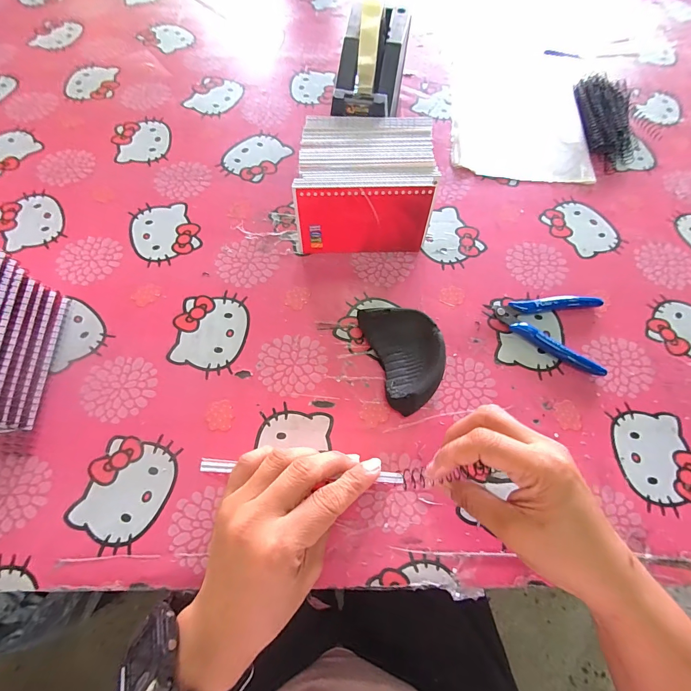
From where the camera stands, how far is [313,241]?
0.371 metres

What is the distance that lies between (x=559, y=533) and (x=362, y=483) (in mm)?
107

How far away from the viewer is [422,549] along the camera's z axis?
277mm

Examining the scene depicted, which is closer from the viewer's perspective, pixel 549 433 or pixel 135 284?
pixel 549 433

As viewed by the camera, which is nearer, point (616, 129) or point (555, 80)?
point (616, 129)

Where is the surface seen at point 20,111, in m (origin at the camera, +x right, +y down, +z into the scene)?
(-0.440, -0.317, 0.468)

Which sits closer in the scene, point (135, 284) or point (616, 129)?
point (135, 284)

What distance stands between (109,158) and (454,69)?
1.688 feet

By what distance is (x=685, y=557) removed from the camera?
0.906 feet

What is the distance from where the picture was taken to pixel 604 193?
16.92 inches

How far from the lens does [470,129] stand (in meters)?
0.470

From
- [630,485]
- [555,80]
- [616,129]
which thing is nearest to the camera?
[630,485]

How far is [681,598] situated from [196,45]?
5.707 ft

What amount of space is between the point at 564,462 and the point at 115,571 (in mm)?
325

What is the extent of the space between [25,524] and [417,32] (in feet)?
2.694

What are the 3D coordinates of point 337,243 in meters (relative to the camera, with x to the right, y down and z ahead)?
(-0.008, -0.112, 0.378)

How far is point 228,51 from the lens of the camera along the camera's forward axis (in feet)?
1.787

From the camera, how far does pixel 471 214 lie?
0.412 meters

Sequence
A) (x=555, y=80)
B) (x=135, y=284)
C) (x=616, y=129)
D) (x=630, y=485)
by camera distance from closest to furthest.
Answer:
1. (x=630, y=485)
2. (x=135, y=284)
3. (x=616, y=129)
4. (x=555, y=80)

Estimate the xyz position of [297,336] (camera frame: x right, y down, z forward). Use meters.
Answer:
(-0.049, -0.009, 0.346)

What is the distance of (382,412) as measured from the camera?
31.9 cm

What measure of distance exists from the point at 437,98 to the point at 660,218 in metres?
0.332

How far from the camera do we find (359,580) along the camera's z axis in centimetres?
26.8
